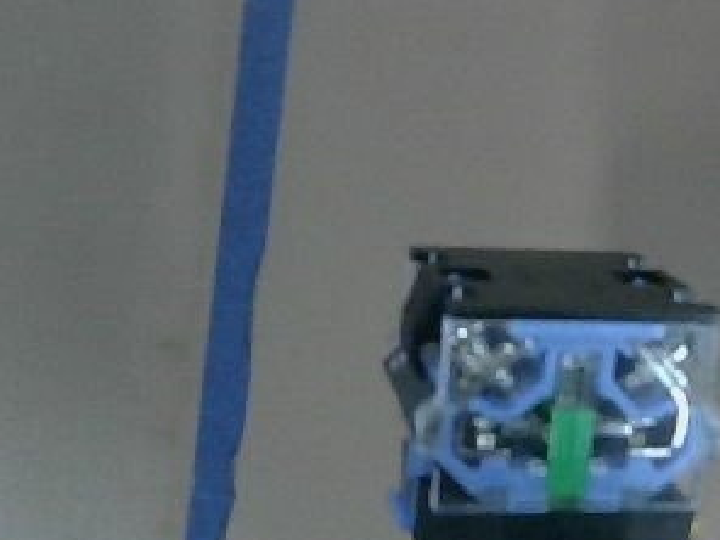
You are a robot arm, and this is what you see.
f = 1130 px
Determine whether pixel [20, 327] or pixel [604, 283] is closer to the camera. Pixel [604, 283]
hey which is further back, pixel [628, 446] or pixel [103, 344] Pixel [103, 344]
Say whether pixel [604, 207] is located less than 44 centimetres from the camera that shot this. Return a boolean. True
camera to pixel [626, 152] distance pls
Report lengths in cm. 23.7 centimetres
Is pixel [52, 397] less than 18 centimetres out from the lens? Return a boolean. False
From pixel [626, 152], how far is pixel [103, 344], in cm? 11.9 centimetres
